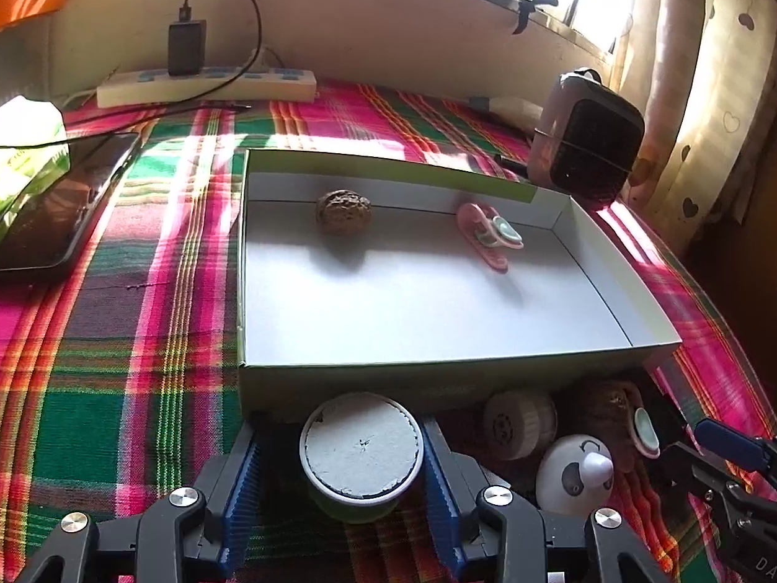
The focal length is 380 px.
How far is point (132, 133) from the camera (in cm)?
24.0
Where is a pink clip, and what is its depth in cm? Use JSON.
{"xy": [488, 232], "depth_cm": 21.8}
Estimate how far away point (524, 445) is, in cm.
12.1
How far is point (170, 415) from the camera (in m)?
0.126
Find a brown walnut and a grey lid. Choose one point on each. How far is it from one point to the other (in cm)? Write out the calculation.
Brown walnut: pixel (343, 210), depth ~ 19.5 cm
Grey lid: pixel (359, 456), depth ~ 9.9 cm
Offset across the image ~ 9.6 cm
Depth offset = 19.5 - 9.9 = 9.6 cm
Straight-line distance = sqrt(offset across the image**2 + depth offset**2) = sqrt(9.6**2 + 9.6**2) = 13.6 cm
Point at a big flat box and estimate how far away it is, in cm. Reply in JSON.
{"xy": [426, 376], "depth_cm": 11.8}
